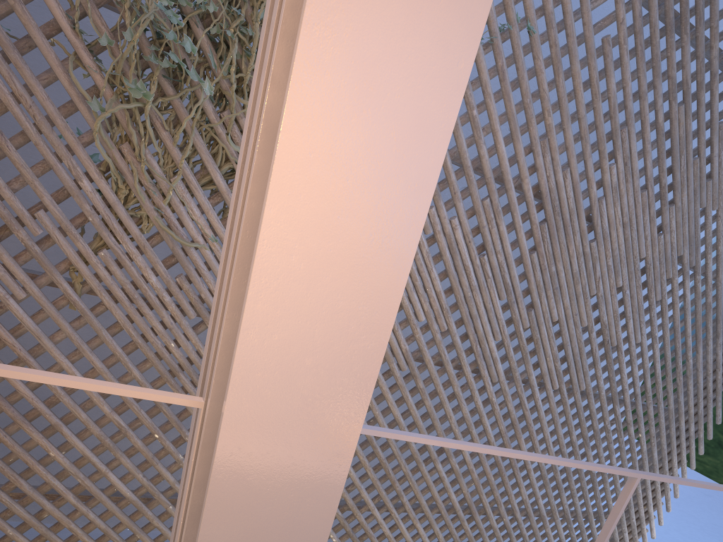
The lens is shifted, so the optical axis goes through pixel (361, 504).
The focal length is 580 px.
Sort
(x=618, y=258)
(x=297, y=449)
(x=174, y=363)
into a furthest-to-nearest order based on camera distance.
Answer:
(x=618, y=258) > (x=174, y=363) > (x=297, y=449)

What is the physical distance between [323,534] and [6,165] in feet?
10.1

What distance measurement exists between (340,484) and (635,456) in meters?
3.43

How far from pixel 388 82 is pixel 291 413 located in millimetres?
295

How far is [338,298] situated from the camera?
0.55m

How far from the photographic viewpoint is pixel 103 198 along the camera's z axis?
5.88ft

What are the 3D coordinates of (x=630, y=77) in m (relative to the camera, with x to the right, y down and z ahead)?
(1.07, -1.70, 2.32)

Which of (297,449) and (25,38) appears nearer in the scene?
(297,449)

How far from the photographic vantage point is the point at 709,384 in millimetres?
3589

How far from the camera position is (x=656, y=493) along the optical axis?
12.9 ft

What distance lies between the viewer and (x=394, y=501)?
2.96 meters

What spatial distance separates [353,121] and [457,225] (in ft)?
6.60

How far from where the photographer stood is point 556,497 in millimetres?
3553

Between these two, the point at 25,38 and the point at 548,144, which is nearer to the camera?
the point at 25,38

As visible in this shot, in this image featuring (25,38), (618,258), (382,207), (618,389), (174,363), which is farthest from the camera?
(618,389)

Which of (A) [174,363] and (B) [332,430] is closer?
(B) [332,430]

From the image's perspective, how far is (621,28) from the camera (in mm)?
2208

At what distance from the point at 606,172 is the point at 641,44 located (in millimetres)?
437

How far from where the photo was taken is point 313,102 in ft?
1.53

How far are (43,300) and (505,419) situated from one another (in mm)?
2133

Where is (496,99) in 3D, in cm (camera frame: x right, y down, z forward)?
(51, -152, 218)

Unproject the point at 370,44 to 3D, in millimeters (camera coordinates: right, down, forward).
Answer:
(7, -366, 462)

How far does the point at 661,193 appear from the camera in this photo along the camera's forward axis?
2.70 meters
